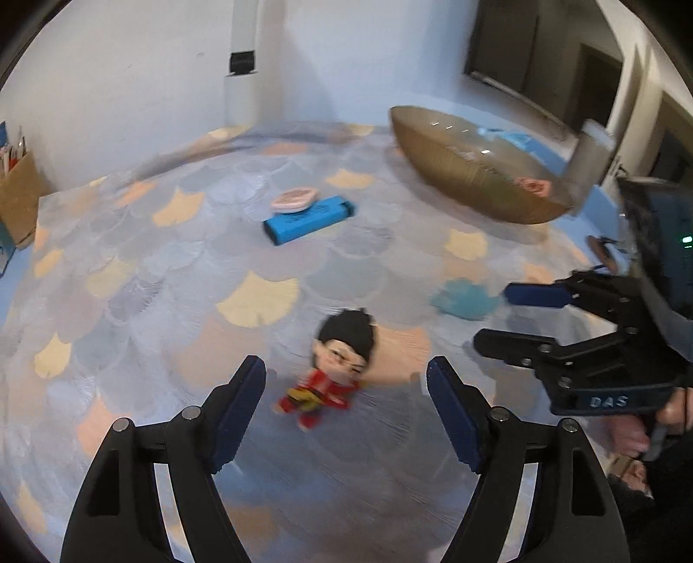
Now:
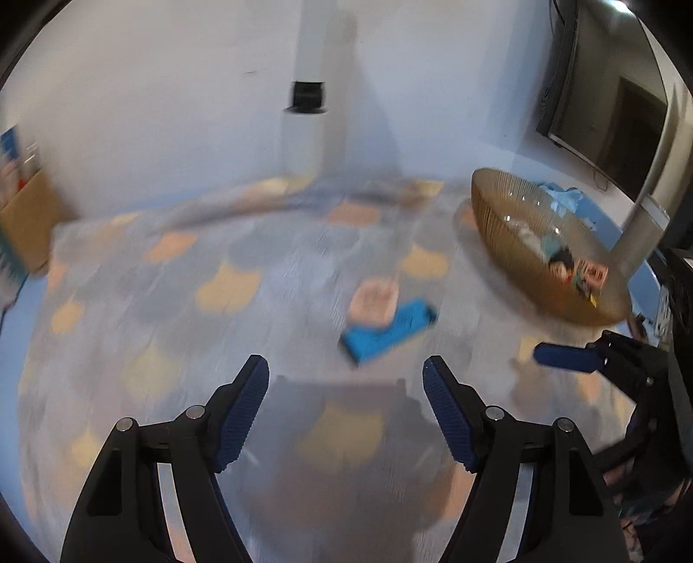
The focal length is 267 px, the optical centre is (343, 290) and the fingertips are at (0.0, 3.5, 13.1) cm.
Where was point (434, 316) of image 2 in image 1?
[352, 207]
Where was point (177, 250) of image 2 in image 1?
[140, 193]
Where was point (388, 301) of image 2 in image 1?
[306, 195]
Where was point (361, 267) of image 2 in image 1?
[287, 181]
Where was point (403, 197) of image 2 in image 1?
[332, 136]
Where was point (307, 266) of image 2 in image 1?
[241, 184]
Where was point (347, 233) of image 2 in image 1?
[277, 160]
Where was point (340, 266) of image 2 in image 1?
[269, 181]
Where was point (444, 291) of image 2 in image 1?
[366, 196]
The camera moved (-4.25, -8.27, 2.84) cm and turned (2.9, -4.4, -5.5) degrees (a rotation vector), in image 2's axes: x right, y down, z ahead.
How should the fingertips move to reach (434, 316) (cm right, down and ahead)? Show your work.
Same point in image 1: (352, 207)
Lens distortion: small
Corrected for the turn = (352, 207) rotated by (-2.9, 4.4, 5.5) degrees = (380, 223)
Parallax in y = 223 - 316 = -93 px
Pixels from centre = 223 - 290 = -67 px
Depth = (focal length * move down - pixels from centre * move ahead) / parallax = (267 * (-8.27) - (-67) * 2.84) / (-93) = (-2208.09 - (-190.28)) / (-93) = -2017.81 / (-93) = 21.7 cm
Right of the camera ≈ 7.7 cm
Down from the camera ≈ 2.2 cm
From the fingertips = (right, down, depth) - fingertips = (7.7, 2.2, 21.7) - (0.0, 3.5, 13.1) = (7.7, -1.3, 8.6) cm
Would closing now pinch that exact spot? no
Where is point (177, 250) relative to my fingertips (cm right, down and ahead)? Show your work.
Same point in image 1: (140, 193)
Lens distortion: too large to triangulate
Depth ≈ 22.3 cm
Right of the camera ≈ -16.2 cm
Down from the camera ≈ -4.0 cm
From the fingertips = (right, down, depth) - fingertips = (-16.2, -4.0, 22.3) - (0.0, 3.5, 13.1) = (-16.2, -7.5, 9.2) cm
Would closing now pinch that exact spot? no
